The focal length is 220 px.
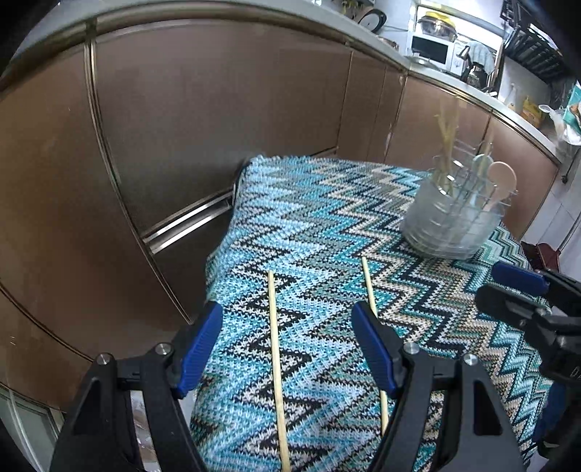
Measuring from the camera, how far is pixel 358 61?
43.3cm

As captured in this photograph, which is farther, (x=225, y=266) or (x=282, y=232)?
(x=282, y=232)

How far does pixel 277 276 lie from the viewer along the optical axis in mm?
224

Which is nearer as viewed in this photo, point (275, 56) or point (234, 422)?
point (234, 422)

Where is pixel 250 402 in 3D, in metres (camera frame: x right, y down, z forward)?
(-0.028, 0.119, 0.136)

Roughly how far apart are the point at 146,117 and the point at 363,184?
352 mm

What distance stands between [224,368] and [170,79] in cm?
32.7

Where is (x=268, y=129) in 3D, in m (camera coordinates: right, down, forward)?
(-0.036, -0.218, 0.382)

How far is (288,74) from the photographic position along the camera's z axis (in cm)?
32.5

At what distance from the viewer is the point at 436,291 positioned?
21.7 centimetres

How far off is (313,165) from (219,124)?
7.28 inches

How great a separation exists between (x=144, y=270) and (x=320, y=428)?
35.5 centimetres

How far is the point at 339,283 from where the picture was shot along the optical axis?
0.733ft

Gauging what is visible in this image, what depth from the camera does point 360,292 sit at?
0.216m

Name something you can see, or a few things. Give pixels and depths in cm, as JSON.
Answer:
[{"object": "desk", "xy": [326, 225], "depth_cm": 28.4}]

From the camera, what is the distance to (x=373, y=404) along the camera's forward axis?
13.8cm

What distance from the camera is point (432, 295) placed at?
8.44 inches

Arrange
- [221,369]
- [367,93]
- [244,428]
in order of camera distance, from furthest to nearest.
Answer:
[367,93] → [221,369] → [244,428]
